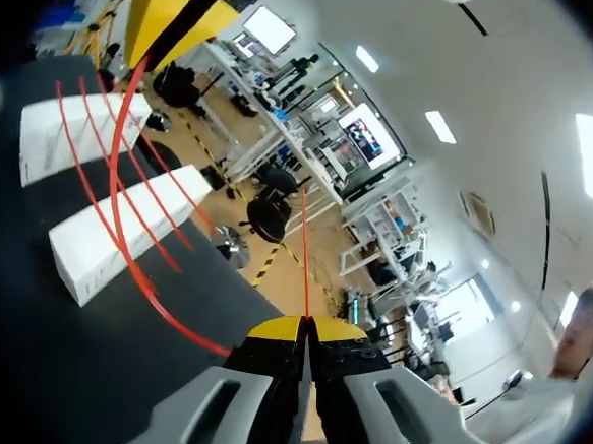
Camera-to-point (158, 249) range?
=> Approximately 32cm
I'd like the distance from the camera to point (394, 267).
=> Approximately 267cm
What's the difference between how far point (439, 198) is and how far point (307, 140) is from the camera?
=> Approximately 218cm
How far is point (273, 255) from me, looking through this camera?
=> Approximately 197cm
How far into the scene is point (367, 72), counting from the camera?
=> Approximately 393cm
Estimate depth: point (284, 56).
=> Approximately 423cm
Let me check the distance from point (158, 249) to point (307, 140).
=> Approximately 175cm
